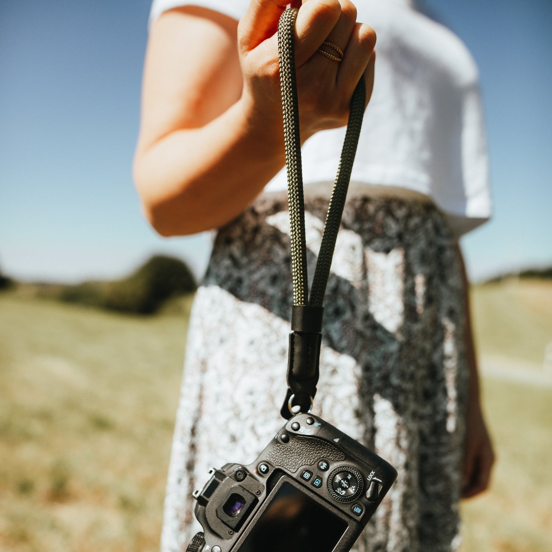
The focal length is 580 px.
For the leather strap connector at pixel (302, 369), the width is 20 mm.
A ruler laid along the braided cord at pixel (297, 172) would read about 195 mm.
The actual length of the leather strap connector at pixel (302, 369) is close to 55 mm.
